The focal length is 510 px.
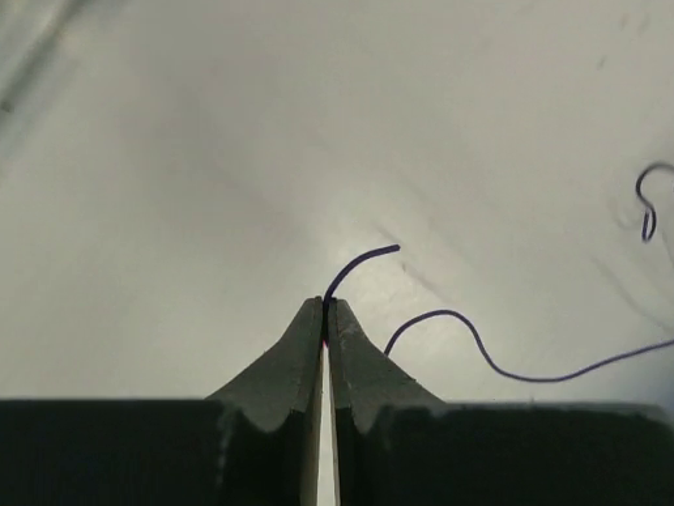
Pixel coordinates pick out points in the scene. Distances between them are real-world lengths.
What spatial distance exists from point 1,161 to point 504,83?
0.245 meters

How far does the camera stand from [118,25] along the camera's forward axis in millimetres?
228

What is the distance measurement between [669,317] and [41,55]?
35.9 cm

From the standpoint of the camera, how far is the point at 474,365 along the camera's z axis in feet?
0.942

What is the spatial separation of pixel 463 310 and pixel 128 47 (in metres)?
0.211

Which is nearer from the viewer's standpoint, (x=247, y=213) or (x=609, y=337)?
(x=247, y=213)

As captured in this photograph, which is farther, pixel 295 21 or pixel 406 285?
pixel 406 285

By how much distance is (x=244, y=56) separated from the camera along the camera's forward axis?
9.34 inches

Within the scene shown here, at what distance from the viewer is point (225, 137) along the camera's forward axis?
244 millimetres

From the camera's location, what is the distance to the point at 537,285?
0.925ft

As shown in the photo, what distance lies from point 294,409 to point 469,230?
0.214 m

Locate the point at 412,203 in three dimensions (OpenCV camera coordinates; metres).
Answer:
(0.038, -0.025, 0.262)

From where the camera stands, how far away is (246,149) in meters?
0.246

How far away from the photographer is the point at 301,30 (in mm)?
238

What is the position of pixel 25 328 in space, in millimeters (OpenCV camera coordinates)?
(-155, 38, 251)

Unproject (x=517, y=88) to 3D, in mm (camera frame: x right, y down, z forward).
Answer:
(91, -83, 257)

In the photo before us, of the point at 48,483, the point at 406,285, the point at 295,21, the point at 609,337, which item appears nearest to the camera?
the point at 48,483

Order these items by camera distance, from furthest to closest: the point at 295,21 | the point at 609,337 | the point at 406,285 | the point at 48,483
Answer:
1. the point at 609,337
2. the point at 406,285
3. the point at 295,21
4. the point at 48,483

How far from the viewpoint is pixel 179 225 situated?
0.250 metres

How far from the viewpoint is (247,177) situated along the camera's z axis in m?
0.249

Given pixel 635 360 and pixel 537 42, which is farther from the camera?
pixel 635 360

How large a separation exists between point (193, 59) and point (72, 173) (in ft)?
0.257

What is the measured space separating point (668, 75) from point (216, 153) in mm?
236
